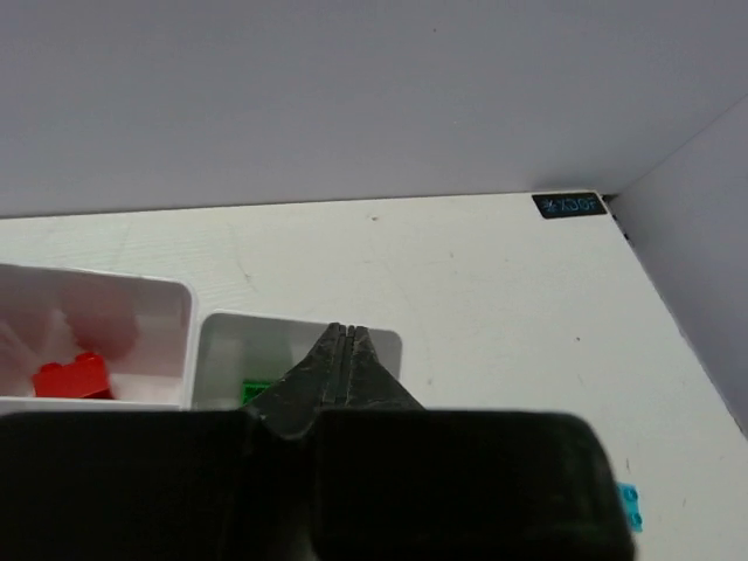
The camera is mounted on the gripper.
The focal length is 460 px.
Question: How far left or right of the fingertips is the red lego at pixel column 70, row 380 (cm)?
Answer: left 13.8cm

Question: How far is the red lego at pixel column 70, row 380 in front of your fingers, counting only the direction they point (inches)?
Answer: ~0.8in

